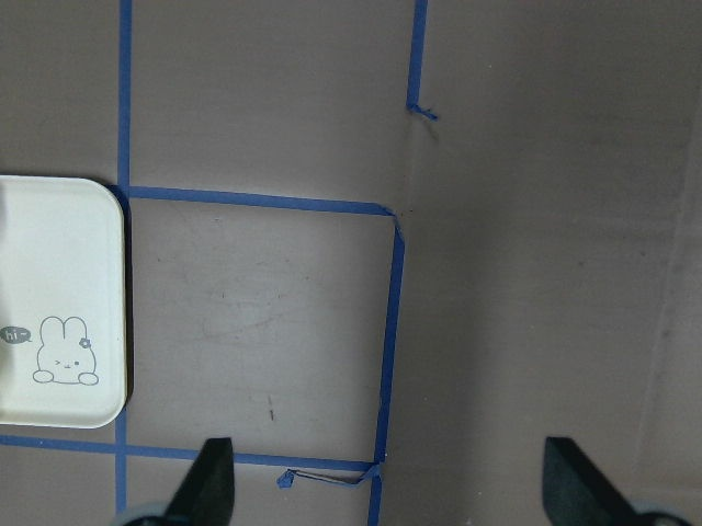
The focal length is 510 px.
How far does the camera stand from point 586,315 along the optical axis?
0.449 metres

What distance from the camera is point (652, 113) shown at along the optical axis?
1.387ft

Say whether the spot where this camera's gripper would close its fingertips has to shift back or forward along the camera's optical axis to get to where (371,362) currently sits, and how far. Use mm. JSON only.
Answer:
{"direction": "forward", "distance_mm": 297}

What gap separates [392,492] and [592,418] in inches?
7.76

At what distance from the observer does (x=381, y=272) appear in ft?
1.458

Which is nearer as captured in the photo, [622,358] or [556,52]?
[556,52]

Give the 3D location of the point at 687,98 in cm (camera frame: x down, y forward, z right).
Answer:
(-13.9, 42.1, 27.7)

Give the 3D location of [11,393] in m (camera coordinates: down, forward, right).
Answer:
(0.118, 0.463, -0.312)

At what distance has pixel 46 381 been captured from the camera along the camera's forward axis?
1.511ft

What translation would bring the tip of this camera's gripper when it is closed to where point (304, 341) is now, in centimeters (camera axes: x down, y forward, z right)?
(1.1, 29.5, -5.7)

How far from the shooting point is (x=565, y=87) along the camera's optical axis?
0.420 m

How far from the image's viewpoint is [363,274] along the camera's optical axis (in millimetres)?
445

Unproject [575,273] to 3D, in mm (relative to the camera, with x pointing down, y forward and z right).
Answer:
(7, 444, 193)

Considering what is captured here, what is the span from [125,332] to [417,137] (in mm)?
306

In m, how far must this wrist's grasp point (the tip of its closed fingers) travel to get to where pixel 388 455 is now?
0.333

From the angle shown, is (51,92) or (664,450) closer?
(51,92)

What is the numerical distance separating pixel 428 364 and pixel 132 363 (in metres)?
0.267

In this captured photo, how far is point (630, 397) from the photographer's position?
461 millimetres

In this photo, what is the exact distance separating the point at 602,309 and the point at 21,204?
513 millimetres

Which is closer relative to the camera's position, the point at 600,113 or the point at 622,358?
the point at 600,113

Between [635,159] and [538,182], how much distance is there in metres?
0.084

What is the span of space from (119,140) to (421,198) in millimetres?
260

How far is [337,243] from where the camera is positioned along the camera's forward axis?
0.441 m

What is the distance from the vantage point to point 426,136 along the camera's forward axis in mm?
426

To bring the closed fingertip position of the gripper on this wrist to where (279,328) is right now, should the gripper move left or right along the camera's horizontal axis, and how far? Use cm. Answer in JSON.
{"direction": "left", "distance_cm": 7.9}
